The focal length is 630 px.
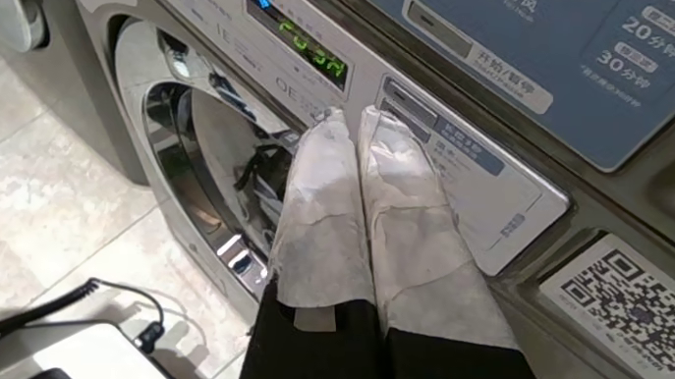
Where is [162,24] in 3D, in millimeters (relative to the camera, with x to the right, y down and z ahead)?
(-128, -121, 458)

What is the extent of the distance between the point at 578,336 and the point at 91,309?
1.05 meters

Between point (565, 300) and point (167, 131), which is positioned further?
point (167, 131)

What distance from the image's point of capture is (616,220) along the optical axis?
0.843 ft

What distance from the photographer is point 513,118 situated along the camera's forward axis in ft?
0.83

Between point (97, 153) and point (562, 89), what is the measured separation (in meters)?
1.28

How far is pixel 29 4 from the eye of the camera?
0.80 meters

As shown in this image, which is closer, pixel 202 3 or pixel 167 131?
pixel 202 3

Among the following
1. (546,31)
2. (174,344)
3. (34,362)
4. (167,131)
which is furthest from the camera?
(174,344)

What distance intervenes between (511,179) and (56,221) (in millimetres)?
1236

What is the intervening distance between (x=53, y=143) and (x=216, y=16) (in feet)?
3.81

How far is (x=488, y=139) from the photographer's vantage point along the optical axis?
27.3cm

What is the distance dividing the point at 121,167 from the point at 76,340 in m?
0.41

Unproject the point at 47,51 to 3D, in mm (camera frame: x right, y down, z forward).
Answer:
(-455, -216, 970)

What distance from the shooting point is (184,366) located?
1.21m

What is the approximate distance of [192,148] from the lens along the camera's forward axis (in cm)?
70.8

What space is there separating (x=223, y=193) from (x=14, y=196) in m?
0.83

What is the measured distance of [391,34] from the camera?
0.27 m

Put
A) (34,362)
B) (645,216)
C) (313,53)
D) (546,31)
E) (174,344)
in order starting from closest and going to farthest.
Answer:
(546,31) → (645,216) → (313,53) → (34,362) → (174,344)

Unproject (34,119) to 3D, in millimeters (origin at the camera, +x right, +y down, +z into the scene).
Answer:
(-687, -159, 1410)

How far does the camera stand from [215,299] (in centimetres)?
125.4

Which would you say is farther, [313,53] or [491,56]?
[313,53]

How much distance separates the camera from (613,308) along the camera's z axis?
30.9 centimetres
